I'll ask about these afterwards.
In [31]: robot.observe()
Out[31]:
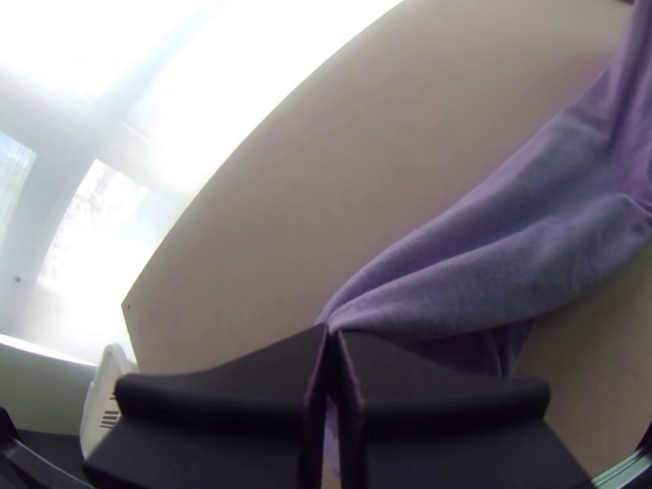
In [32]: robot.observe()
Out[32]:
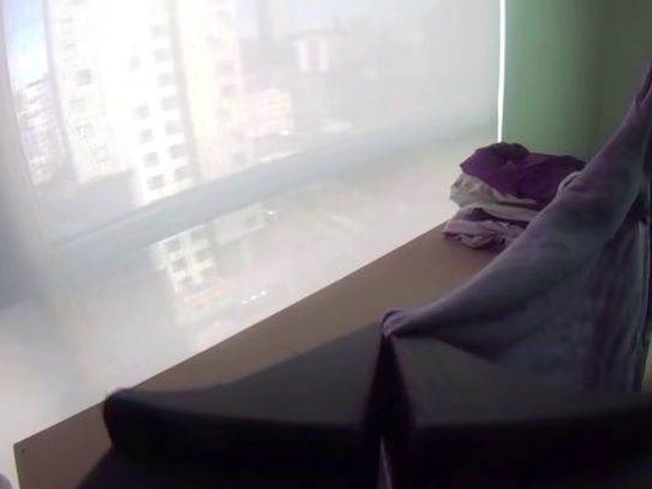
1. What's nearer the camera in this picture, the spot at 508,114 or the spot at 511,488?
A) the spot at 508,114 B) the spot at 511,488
B
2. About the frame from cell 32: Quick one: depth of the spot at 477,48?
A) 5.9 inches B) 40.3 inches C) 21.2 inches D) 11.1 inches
B
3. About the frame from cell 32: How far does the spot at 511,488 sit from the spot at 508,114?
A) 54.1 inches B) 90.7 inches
A
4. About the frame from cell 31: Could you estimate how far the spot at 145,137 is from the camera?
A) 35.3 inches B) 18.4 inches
B
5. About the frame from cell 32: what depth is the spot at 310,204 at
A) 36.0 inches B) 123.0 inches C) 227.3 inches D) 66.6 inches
A
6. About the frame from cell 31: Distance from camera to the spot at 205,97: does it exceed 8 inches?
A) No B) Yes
B
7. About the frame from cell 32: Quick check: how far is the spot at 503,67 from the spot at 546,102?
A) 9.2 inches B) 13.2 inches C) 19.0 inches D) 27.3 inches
B
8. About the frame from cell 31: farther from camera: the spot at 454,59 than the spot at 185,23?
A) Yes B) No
B
